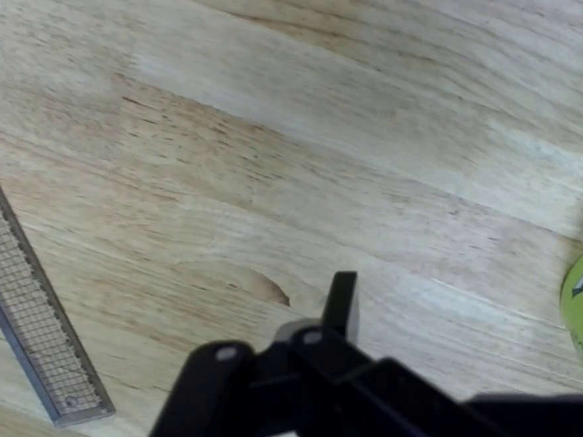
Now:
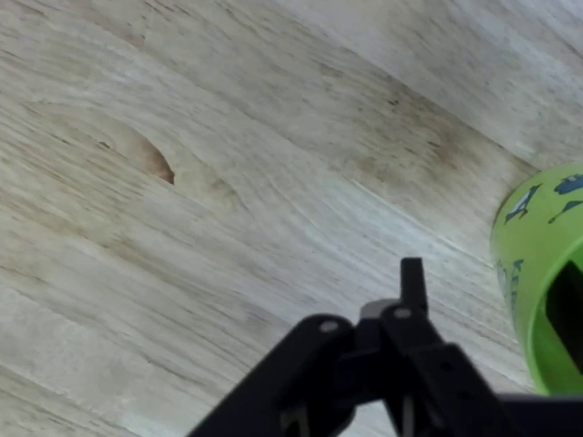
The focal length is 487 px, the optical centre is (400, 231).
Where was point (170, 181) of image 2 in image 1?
[287, 304]
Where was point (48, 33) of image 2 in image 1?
[180, 212]
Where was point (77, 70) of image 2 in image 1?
[205, 235]
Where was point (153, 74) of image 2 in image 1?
[262, 226]
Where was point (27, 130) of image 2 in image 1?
[173, 285]
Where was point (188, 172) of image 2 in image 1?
[300, 295]
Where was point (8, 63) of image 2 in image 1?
[154, 239]
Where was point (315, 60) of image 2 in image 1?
[386, 192]
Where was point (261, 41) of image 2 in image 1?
[341, 187]
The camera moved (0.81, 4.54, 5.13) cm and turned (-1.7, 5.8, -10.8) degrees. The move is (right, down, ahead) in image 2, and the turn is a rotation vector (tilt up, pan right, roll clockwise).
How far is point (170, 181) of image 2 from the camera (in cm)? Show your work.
Match in image 1: (287, 304)
Lens distortion: small
Corrected for the turn = (287, 304) rotated by (1.7, -5.8, 10.8) degrees = (224, 264)
Disparity in y = 264 - 181 = 83 px
Pixels from centre = 264 - 231 = 33 px
Depth = (focal length × move down - pixels from centre × move ahead) / disparity = (487 × 4.54 - 33 × 5.13) / 83 = (2210.98 - 169.29) / 83 = 2041.69 / 83 = 24.6 cm
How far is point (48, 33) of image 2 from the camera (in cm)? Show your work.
Match in image 1: (180, 212)
Lens distortion: small
Corrected for the turn = (180, 212) rotated by (1.7, -5.8, 10.8) degrees = (127, 148)
Disparity in y = 148 - 33 = 115 px
Pixels from centre = 148 - 231 = -83 px
Depth = (focal length × move down - pixels from centre × move ahead) / disparity = (487 × 4.54 - (-83) × 5.13) / 115 = (2210.98 - (-425.79)) / 115 = 2636.77 / 115 = 22.9 cm
